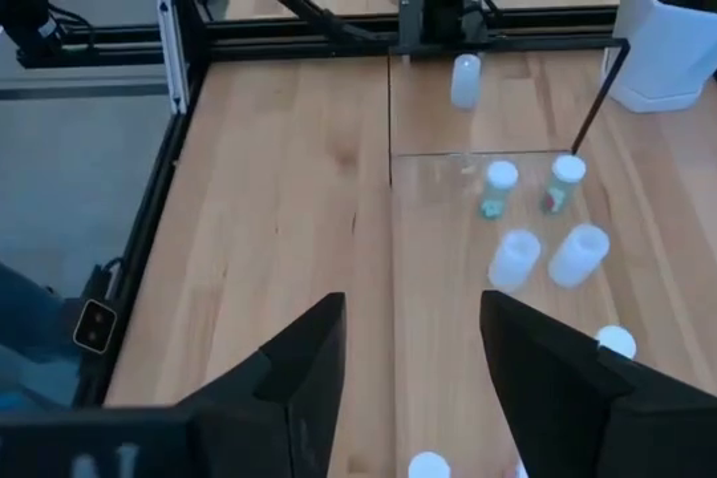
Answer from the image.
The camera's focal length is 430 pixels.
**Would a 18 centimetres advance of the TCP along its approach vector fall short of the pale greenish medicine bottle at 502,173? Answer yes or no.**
yes

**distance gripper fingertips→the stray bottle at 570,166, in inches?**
13.0 inches

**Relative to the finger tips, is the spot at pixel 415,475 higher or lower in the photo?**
lower

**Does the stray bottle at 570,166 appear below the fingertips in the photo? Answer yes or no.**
no

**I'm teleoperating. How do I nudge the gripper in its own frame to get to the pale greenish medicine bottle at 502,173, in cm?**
right 10.1 centimetres, down 2.7 centimetres and forward 28.6 centimetres

